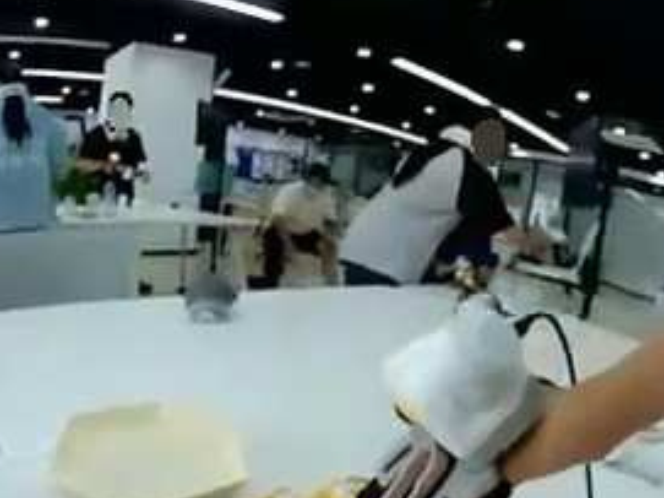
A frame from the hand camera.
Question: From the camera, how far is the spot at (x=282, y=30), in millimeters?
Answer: 5444 mm.

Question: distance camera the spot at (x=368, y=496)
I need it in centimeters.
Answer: Depth: 32.2 cm.

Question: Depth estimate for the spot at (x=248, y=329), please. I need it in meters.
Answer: It's about 1.043 m away.

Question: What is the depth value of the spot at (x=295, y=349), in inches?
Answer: I'd estimate 37.8 in.

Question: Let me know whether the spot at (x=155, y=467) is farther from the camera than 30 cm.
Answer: yes

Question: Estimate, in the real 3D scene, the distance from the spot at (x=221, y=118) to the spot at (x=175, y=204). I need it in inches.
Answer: It's about 32.2 in.

